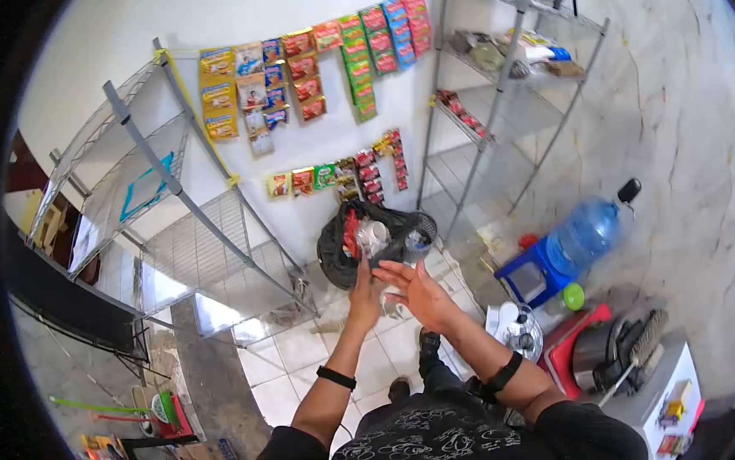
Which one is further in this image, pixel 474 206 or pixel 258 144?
pixel 474 206

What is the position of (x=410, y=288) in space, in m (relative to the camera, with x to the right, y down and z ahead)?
(0.074, 0.102, 0.436)

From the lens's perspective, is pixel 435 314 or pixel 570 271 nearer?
pixel 435 314

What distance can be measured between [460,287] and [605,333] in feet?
3.014

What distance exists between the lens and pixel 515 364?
1.088 ft

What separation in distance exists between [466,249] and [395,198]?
1.925 feet

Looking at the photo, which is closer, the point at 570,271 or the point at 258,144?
the point at 258,144

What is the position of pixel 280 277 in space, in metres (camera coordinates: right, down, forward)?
(-0.409, 0.218, 1.151)

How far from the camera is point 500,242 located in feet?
5.207

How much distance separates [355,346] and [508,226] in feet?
5.063

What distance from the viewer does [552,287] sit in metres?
1.086

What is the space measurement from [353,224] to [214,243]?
627 millimetres

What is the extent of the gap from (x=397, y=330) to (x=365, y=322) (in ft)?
3.276

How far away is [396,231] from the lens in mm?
1116

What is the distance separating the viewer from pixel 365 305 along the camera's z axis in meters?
0.504

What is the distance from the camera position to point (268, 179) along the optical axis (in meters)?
0.924

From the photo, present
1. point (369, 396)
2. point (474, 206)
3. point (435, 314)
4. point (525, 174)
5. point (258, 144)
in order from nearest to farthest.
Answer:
1. point (435, 314)
2. point (258, 144)
3. point (369, 396)
4. point (525, 174)
5. point (474, 206)

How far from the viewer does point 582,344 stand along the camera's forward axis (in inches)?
31.41

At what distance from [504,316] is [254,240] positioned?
1.252 meters

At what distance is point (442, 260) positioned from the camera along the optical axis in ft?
5.219

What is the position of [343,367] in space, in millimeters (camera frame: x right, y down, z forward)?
(-53, 266, 453)

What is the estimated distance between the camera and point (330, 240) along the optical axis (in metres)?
1.089

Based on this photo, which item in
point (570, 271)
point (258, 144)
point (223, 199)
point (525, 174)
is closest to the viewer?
point (258, 144)
